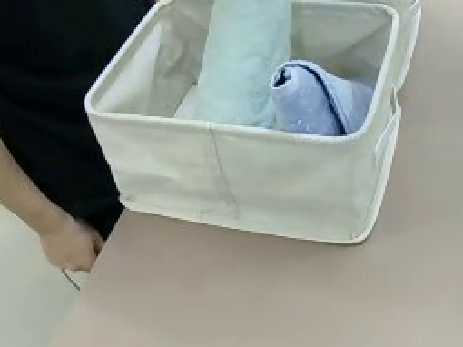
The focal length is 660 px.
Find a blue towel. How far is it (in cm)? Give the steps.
Position in the image: (316, 102)
Edge pixels: (311, 133), (326, 72)
Size in the image = √((326 - 311)² + (133 - 72)²) = 63 px
Real size ≈ 5.6 cm
Distance from the camera = focal length · real size / size in the image = 660 · 5.6 / 63 = 58.7 cm
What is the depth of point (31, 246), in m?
1.844
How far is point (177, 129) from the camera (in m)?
0.587
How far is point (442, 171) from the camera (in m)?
0.697
